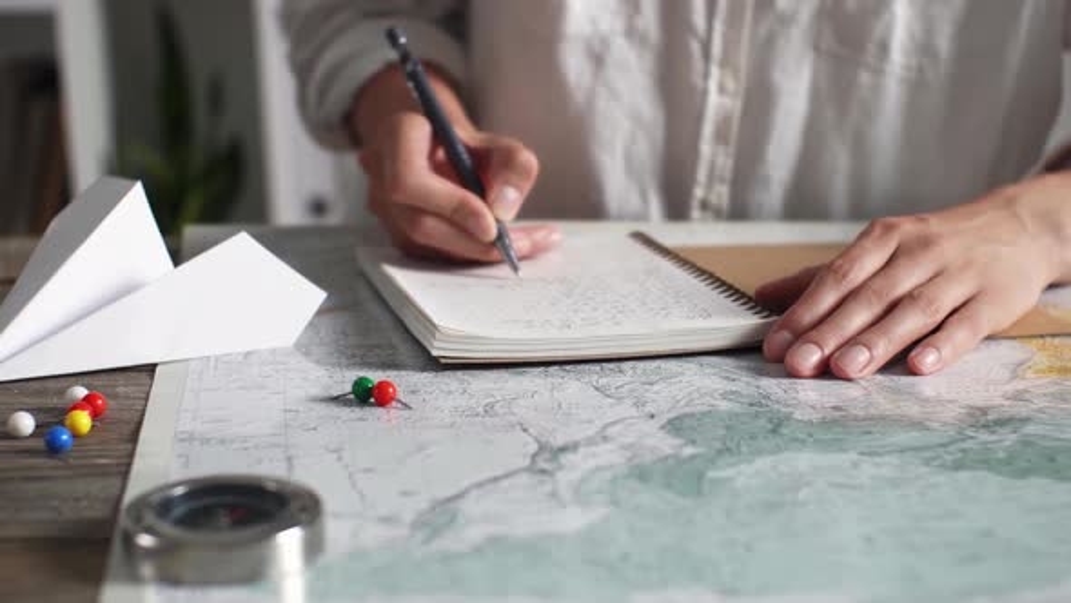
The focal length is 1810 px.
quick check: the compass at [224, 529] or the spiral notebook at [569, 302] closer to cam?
The compass.
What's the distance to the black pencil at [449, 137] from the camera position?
Roughly 797 mm.
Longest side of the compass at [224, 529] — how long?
Roughly 56 mm.
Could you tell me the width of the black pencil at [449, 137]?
Roughly 8 mm.
